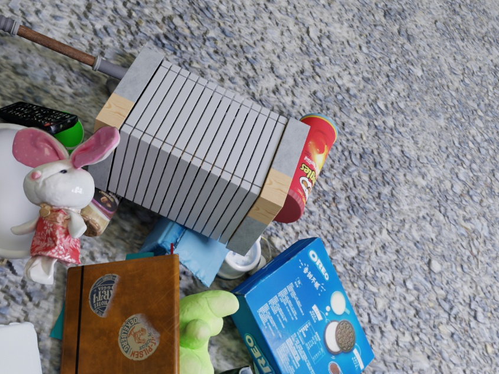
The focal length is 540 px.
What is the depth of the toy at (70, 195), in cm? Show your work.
Edge pixels: (47, 132), (47, 284)
Actual size parallel to the image plane ≈ 18.1 cm
Size in the image = 284 − 132 = 152 px
Distance from the camera = focal length × actual size ÷ size in the image = 540 × 18.1 ÷ 152 = 64.3 cm
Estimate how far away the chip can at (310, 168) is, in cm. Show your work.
Edge pixels: (319, 114), (291, 222)
Actual size parallel to the image plane ≈ 20.5 cm
Size in the image = √((319 − 291)² + (222 − 114)²) = 112 px
Distance from the camera = focal length × actual size ÷ size in the image = 540 × 20.5 ÷ 112 = 98.8 cm
